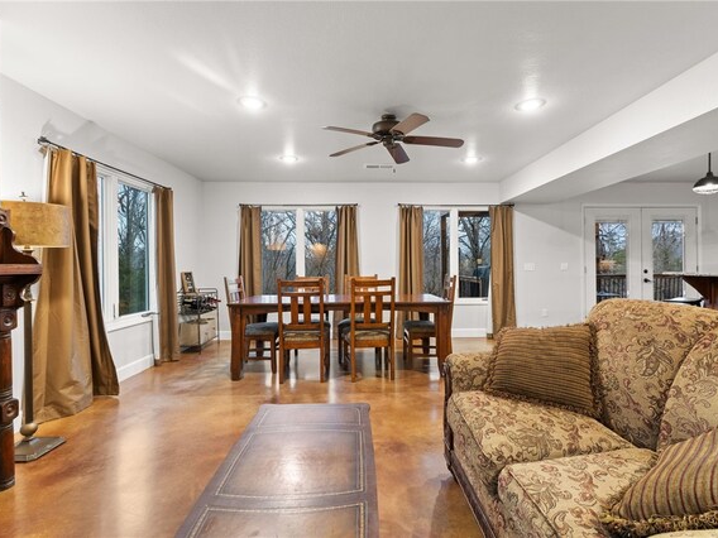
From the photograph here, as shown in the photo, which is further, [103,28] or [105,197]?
[105,197]

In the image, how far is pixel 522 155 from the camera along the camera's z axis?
438cm

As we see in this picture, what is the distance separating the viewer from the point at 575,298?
5876 millimetres

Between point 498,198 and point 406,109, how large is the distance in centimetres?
332

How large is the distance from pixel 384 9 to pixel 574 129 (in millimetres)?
2494

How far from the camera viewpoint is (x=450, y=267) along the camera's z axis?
595 cm

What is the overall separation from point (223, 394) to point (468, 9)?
11.0 ft

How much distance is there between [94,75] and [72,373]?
2.20 meters

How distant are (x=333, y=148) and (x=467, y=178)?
7.88ft

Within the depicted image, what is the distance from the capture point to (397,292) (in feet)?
18.7

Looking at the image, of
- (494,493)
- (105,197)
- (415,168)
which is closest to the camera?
(494,493)

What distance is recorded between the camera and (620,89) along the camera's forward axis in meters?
2.66

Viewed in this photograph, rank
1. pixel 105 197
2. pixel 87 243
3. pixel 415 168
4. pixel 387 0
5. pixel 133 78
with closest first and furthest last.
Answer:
pixel 387 0, pixel 133 78, pixel 87 243, pixel 105 197, pixel 415 168

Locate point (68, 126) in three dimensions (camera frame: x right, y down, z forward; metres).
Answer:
(-2.38, -1.17, 3.14)

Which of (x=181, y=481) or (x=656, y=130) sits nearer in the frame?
(x=181, y=481)

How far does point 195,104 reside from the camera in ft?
9.68

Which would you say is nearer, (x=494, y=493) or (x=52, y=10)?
(x=494, y=493)

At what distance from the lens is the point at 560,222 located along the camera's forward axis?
5866mm

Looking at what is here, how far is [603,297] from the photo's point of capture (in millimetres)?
5882

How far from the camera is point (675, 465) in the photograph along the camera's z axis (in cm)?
94

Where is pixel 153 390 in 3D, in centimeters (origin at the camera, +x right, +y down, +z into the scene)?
(-189, 113, 350)

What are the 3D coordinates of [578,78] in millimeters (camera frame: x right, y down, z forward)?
(1497, -1297, 2521)

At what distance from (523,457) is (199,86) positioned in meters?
2.92
